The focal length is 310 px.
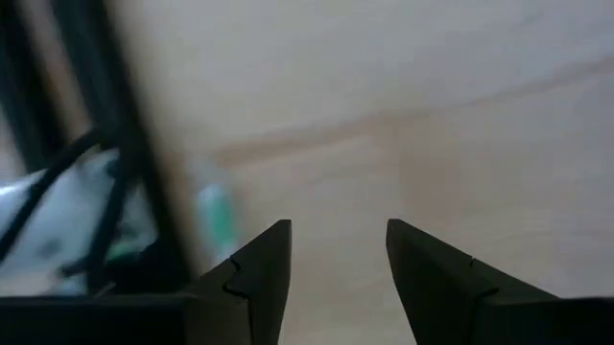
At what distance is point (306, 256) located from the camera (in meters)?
0.163

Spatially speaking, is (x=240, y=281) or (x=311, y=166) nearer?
(x=240, y=281)

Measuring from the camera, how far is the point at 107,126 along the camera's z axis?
153mm

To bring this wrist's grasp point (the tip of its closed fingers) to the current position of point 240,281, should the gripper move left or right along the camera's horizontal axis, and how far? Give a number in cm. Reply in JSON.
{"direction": "left", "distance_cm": 2.4}

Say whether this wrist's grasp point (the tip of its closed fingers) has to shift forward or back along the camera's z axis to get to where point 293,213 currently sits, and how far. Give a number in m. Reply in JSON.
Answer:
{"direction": "forward", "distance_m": 0.050}

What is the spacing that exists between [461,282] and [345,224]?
0.092 meters

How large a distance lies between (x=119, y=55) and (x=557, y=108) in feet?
0.660

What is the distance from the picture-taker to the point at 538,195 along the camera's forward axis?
13.1 cm

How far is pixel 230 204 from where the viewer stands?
16.7cm

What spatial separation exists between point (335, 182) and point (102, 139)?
11.8cm

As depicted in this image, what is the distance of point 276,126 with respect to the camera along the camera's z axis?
0.152m

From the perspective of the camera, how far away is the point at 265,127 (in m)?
0.154

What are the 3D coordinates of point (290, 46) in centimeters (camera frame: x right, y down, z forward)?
(-0.9, -6.0, 14.3)

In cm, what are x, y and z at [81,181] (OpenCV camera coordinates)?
(-11.6, 0.3, 15.6)

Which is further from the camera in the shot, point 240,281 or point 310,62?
point 310,62

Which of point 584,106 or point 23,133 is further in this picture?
point 23,133

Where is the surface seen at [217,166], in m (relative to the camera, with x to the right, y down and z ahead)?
(-0.049, -0.005, 0.164)

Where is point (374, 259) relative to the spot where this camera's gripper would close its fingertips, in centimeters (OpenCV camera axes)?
(2.2, 2.3, 4.5)

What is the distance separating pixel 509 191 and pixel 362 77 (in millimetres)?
81

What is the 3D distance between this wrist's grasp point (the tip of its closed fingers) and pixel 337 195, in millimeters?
44

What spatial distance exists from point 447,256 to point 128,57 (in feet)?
0.583

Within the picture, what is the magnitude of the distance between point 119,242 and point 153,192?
3.1 centimetres

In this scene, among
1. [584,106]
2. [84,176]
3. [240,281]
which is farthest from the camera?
[84,176]

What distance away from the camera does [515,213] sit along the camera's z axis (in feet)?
0.442

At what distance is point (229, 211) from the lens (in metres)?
0.168

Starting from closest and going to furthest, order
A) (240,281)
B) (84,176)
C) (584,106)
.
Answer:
(240,281)
(584,106)
(84,176)

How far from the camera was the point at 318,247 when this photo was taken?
0.160 meters
